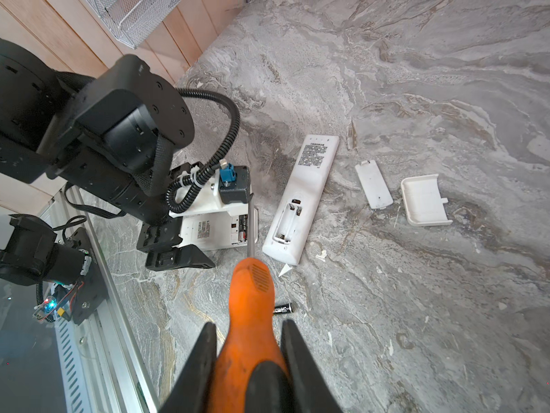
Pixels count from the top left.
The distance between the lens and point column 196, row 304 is 31.4 cm.
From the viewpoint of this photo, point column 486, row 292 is 23.8 cm away.
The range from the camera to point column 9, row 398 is 33.9 cm.
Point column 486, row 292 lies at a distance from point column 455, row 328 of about 4.2 cm.
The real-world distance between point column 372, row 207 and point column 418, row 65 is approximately 22.8 cm.
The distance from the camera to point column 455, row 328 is 23.3 cm.
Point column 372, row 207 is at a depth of 29.6 cm.
